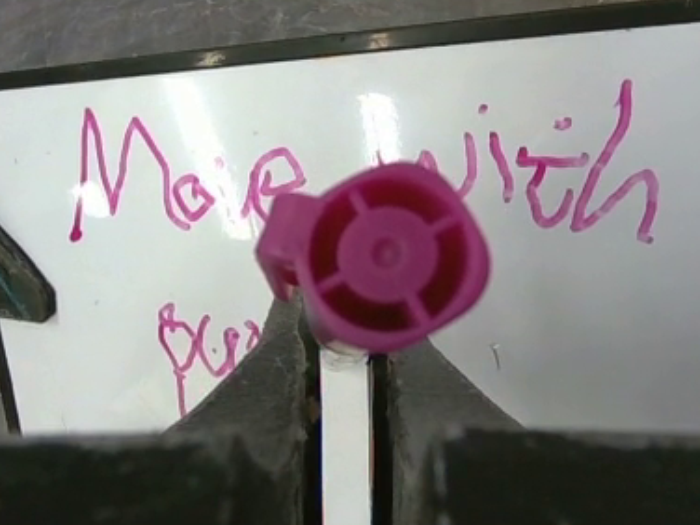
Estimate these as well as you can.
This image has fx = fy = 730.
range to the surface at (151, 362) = 243 millimeters
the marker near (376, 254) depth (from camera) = 71 millimeters
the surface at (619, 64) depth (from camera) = 165 millimeters
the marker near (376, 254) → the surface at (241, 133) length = 147 millimeters
